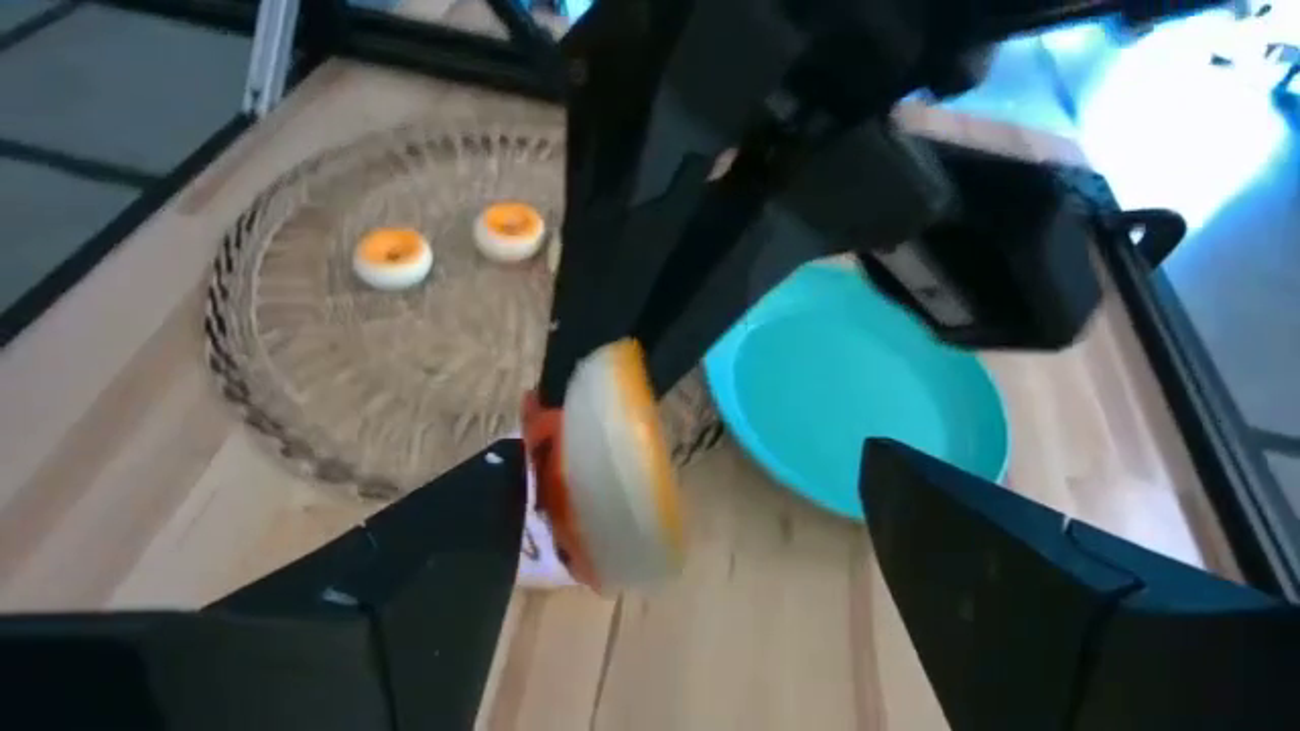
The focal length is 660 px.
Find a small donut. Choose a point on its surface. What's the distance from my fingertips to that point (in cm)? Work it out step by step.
Where the fingertips would meet: at (711, 477), depth: about 10.9 cm
Small donut: at (395, 252), depth: about 43.0 cm
Ahead = object depth - fingertip depth = 43.0 - 10.9 = 32.1 cm
Right of the fingertips: about -17.5 cm
Down from the fingertips: about -9.1 cm
Straight-line distance = sqrt(ahead^2 + right^2 + down^2) = sqrt(32.1^2 + (-17.5)^2 + (-9.1)^2) = 37.7 cm
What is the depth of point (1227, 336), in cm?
179.6
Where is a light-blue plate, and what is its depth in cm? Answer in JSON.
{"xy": [833, 374], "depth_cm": 43.7}
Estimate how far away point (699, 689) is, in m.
0.31
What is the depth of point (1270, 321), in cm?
187.2
